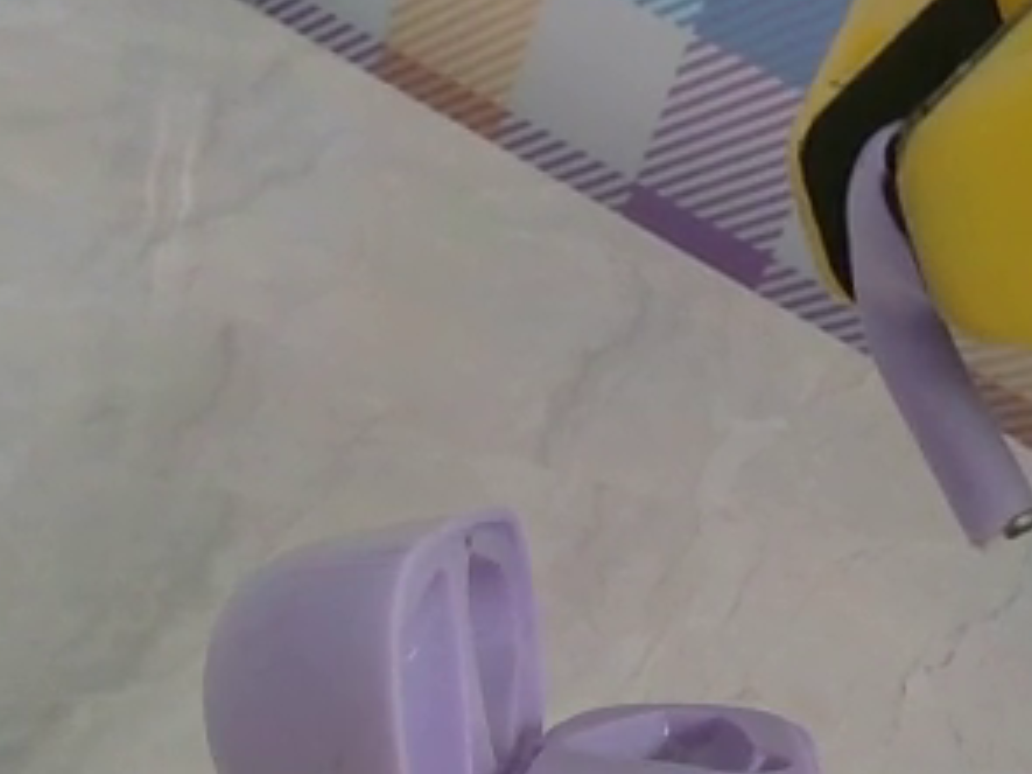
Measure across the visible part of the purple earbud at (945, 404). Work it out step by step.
True size ~ 3.0 cm
Endpoints: (855, 167), (997, 540)
Size in the image = sqrt((997 - 855)**2 + (540 - 167)**2) = 399 px
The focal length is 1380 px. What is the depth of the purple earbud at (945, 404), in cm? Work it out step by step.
Depth = focal length * true size / size in the image = 1380 * 3.0 / 399 = 10.4 cm
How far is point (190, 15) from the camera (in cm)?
70.5
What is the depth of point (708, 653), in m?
0.46
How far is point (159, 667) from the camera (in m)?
0.38
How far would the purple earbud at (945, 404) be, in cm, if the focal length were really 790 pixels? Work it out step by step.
Depth = focal length * true size / size in the image = 790 * 3.0 / 399 = 5.9 cm
